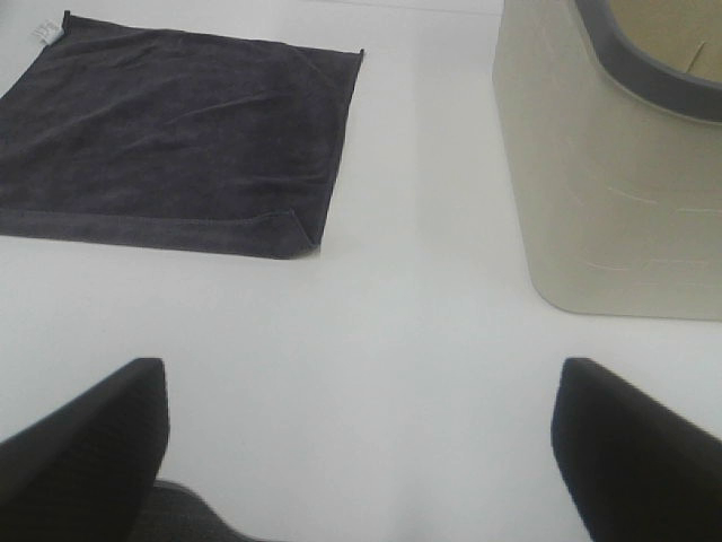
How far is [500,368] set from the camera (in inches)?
15.31

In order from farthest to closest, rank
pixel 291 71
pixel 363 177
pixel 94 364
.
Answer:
pixel 291 71 → pixel 363 177 → pixel 94 364

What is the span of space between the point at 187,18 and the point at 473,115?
0.341m

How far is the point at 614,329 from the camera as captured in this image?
0.411 meters

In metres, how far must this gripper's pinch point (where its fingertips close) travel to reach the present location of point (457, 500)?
0.251

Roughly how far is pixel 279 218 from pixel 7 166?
24.4 cm

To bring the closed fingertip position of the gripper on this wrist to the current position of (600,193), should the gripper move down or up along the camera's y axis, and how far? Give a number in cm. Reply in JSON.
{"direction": "up", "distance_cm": 6.4}

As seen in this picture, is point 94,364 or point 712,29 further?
point 712,29

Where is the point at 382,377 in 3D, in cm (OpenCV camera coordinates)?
(1.5, 8.6, 38.2)

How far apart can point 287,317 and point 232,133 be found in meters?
0.208

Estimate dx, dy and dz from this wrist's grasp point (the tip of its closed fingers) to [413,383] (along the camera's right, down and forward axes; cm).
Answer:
(3.5, 5.8, 26.0)

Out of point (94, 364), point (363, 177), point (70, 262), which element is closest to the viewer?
point (94, 364)

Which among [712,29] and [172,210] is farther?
[712,29]

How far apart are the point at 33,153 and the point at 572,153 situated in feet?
1.469

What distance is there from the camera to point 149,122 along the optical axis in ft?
1.754

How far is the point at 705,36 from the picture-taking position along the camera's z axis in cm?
53.1

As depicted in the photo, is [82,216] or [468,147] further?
[468,147]

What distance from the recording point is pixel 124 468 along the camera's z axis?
0.331ft

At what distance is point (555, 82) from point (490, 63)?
255 millimetres

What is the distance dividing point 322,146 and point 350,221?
9.4 centimetres

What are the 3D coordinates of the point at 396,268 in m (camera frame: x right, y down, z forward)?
(0.028, 0.013, 0.438)

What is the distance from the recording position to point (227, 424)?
1.185ft

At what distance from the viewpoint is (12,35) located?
1.999 ft

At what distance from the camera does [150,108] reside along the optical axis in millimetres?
545

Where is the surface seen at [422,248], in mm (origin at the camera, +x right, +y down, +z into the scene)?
(49, -2, 450)

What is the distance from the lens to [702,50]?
0.542 meters

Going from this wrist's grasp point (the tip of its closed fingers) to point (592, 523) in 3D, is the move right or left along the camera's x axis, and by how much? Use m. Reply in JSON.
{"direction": "right", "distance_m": 0.043}
